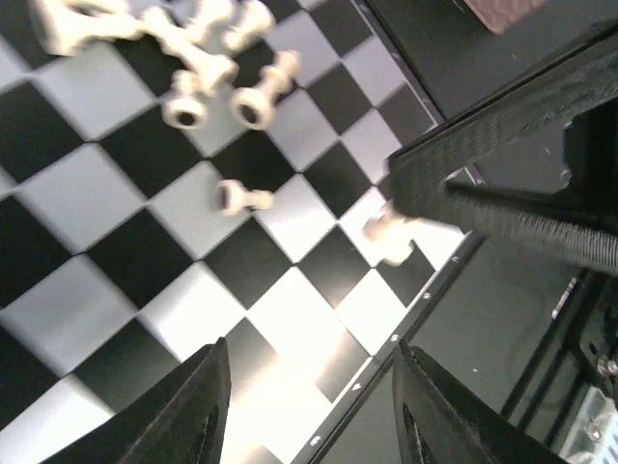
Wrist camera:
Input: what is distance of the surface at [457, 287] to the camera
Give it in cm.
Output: 24cm from the camera.
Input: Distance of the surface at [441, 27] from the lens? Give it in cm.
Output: That's 27cm.
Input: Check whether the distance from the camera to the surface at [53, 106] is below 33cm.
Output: yes
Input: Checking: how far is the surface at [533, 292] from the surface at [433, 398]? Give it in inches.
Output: Just about 10in.
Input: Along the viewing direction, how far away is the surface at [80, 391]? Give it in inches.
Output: Its depth is about 5in.
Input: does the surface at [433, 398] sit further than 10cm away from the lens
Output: no
